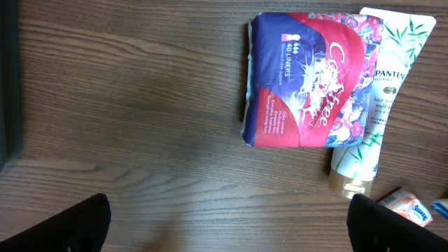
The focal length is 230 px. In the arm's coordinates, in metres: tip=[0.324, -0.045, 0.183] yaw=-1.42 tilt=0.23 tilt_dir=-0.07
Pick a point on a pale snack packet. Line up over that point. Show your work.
Pale snack packet: at (402, 202)
Going straight down, the gripper lands at: (216, 117)
Gap right in the picture: about 0.249 m
Gap up in the picture: about -0.111 m
Picture right, in the arm's axes = (cos(yaw), sin(yaw)) = (cos(-1.42), sin(-1.42)) = (0.150, -0.989)
Picture up, in the arm's axes = (-sin(yaw), cos(yaw)) = (0.989, 0.150)
Move = gap right * picture right + gap up * picture up = 0.249 * (0.150, -0.989) + (-0.111) * (0.989, 0.150) = (-0.072, -0.263) m
New position = tip + move = (0.324, -0.045) + (-0.072, -0.263) = (0.252, -0.308) m
Distance to move = sqrt((-0.072)^2 + (-0.263)^2) = 0.273 m
Lined up before the move (within 0.02 m)? 0.273 >= 0.02, so no
